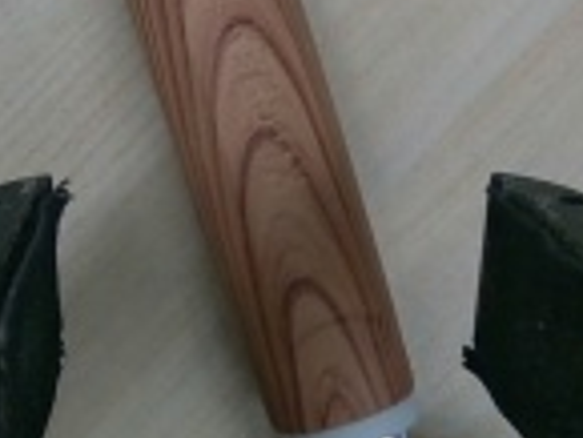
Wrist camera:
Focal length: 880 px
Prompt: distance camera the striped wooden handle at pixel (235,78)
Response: 125 mm.

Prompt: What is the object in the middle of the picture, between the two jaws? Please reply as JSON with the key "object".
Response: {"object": "a rounded brown bar with a wood-grain pattern, like a handle"}

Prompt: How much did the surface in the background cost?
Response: I can't tell what the surface cost from a photo.

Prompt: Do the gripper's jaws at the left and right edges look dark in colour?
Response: Yes, both jaws look very dark, close to black.

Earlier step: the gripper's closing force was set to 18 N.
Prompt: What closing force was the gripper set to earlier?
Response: The gripper's closing force was set to 18 N.

